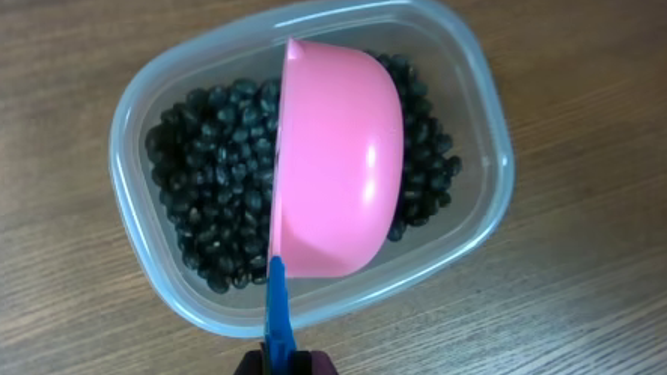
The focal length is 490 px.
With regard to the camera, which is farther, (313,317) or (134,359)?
(134,359)

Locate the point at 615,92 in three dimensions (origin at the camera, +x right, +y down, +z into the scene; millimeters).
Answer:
(185, -62, 340)

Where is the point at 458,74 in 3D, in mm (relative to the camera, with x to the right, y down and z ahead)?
(55, -50, 223)

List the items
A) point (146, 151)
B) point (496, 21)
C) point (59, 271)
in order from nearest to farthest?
1. point (146, 151)
2. point (59, 271)
3. point (496, 21)

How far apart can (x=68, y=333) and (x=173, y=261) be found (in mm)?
94

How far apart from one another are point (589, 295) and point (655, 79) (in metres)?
0.15

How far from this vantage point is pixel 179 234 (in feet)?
0.66

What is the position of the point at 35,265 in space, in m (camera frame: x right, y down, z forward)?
(-0.144, 0.038, 0.221)

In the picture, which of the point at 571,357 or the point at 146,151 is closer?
the point at 146,151

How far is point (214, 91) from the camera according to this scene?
21.0 cm

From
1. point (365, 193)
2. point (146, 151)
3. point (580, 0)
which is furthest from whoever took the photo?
point (580, 0)

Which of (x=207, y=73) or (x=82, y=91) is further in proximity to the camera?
(x=82, y=91)

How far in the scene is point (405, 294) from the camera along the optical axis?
28.6cm

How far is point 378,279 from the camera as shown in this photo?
0.20 m

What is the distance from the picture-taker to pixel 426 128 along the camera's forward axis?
0.24 metres

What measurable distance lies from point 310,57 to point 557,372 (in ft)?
0.91

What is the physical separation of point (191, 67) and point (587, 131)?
264 millimetres

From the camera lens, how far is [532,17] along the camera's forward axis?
321 mm

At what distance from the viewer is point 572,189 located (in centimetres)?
32.6

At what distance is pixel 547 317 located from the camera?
317mm

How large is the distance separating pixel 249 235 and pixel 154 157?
52 millimetres

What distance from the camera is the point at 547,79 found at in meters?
0.32

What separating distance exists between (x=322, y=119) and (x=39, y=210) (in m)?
0.17
